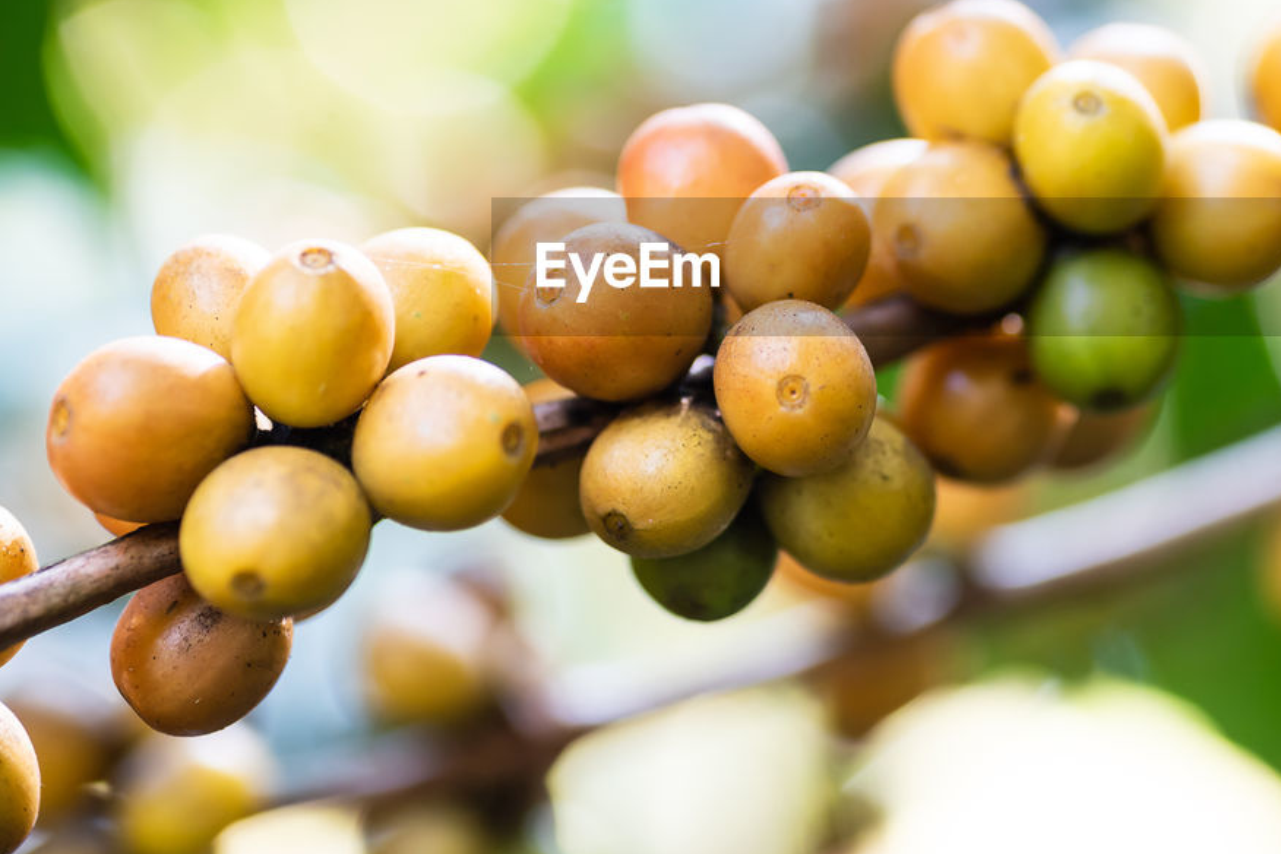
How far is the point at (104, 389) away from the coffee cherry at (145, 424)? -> ~0.4 cm.
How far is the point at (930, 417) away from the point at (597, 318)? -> ~3.9 cm.
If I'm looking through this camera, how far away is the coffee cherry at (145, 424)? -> ~11.7 cm.
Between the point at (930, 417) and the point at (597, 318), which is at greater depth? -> The point at (930, 417).
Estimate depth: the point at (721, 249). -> ~13.5 cm.
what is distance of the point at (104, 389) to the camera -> ~11.6 cm.
